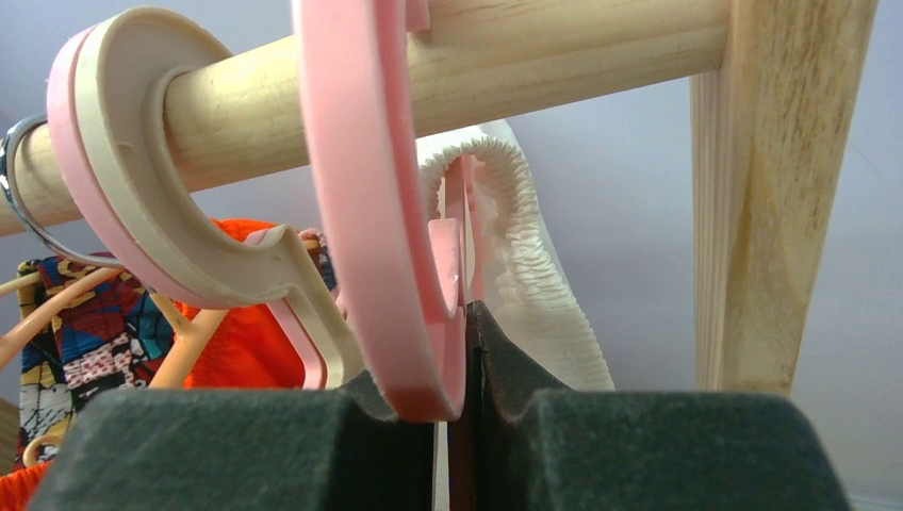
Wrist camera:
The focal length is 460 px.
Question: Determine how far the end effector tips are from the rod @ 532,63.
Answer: ~8.7 cm

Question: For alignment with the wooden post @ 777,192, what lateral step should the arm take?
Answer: 5.9 cm right

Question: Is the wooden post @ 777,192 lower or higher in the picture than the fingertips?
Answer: higher

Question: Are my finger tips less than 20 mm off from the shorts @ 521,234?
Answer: no

